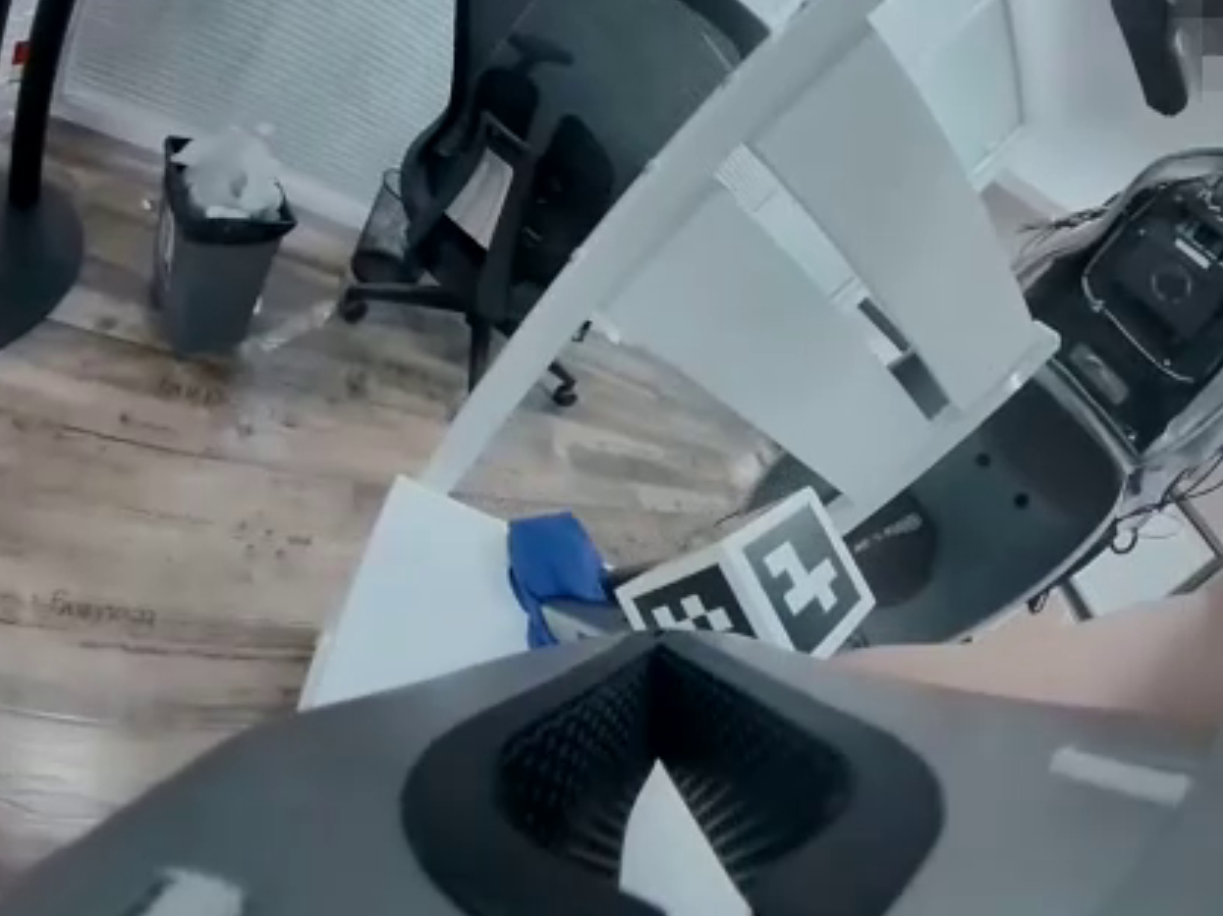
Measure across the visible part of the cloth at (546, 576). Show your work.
Physical size ≈ 6.7 cm
Endpoints: (511, 588), (601, 560)
Size in the image = √((601 − 511)² + (588 − 560)²) = 94 px
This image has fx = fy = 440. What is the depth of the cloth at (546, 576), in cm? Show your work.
Distance from the camera = focal length × physical size ÷ size in the image = 440 × 6.7 ÷ 94 = 31.4 cm
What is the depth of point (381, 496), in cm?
71.9
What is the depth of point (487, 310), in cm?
79.1
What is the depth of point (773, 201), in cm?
168.0
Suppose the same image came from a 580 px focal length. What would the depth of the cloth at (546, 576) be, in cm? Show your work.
Distance from the camera = focal length × physical size ÷ size in the image = 580 × 6.7 ÷ 94 = 41.3 cm
